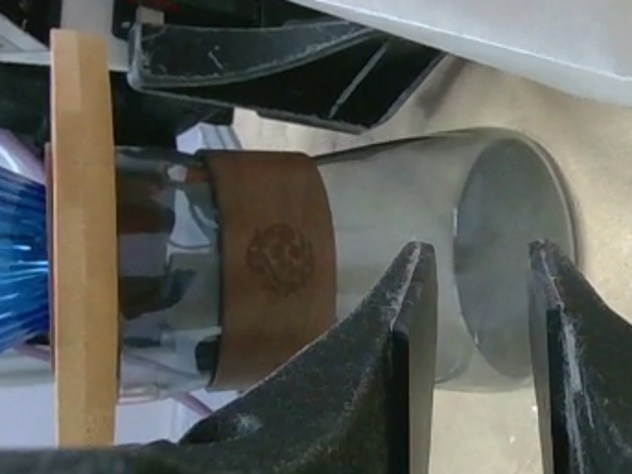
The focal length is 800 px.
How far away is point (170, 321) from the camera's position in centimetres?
20.5

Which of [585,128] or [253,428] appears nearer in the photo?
[253,428]

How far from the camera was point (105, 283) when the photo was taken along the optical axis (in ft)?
0.579

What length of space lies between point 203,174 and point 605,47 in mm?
108

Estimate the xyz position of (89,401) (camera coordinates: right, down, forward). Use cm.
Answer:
(-4.6, 3.4, 18.1)

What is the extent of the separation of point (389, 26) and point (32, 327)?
0.377ft

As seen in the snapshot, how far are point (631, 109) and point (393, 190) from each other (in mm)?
75

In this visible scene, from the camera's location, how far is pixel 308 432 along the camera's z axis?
0.281 ft

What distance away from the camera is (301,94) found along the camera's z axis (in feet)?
1.019

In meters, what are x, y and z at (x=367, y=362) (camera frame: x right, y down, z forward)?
(0.007, 0.017, 0.107)

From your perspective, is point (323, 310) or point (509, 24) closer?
point (509, 24)

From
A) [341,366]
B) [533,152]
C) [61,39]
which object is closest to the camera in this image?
[341,366]

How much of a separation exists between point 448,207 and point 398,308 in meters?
0.133

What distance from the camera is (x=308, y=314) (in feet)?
0.710

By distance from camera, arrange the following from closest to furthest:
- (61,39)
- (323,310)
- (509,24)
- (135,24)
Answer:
(509,24) < (61,39) < (323,310) < (135,24)

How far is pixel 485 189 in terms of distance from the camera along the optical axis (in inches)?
10.18

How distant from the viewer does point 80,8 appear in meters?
0.309

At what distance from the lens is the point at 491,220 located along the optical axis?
0.838 ft

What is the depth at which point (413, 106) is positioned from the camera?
352 millimetres

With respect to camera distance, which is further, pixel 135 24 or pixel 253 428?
pixel 135 24

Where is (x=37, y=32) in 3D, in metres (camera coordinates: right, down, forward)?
(-0.093, -0.071, 0.298)

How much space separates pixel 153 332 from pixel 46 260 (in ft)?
0.102

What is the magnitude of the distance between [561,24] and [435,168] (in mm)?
90
